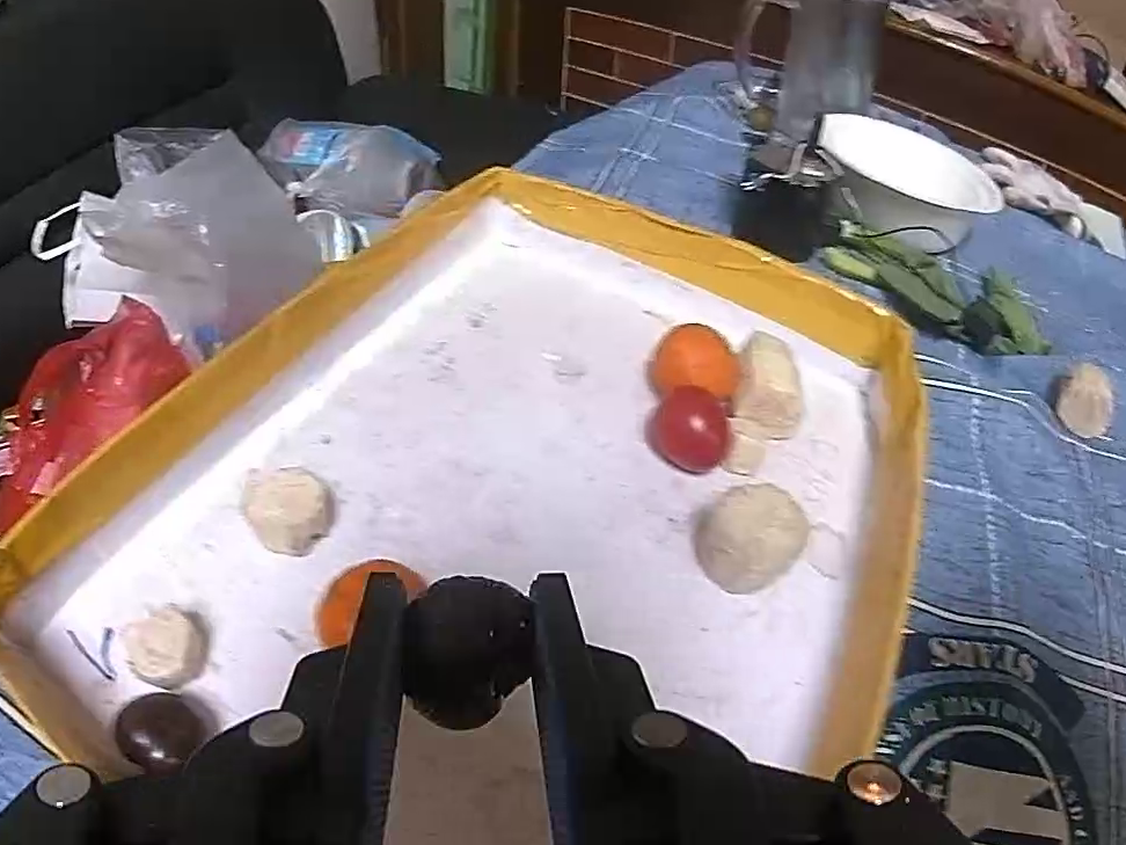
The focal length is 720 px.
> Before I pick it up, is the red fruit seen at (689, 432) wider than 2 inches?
No
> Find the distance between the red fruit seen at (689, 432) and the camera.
9.1 inches
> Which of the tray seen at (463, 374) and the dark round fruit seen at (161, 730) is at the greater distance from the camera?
The tray
